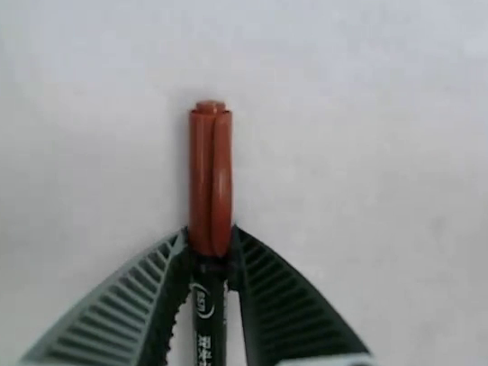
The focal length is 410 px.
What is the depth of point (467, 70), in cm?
11.7
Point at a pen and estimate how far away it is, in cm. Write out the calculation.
Location: (210, 118)
Edge pixels: (189, 242), (229, 243)
Size in the image = sqrt((229 - 189)^2 + (243 - 242)^2) = 40 px
Actual size ≈ 1.2 cm
Distance = focal length * actual size / size in the image = 410 * 1.2 / 40 = 12.3 cm
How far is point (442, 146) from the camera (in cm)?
12.5
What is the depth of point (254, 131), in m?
0.126
